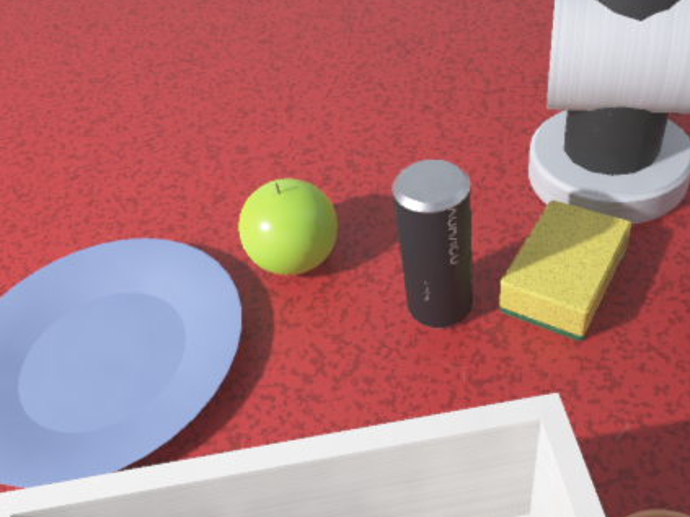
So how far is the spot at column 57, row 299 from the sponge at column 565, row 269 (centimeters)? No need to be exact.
About 43 cm
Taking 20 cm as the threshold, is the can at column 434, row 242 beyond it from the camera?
Yes
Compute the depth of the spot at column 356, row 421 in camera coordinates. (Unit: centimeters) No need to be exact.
About 50 cm
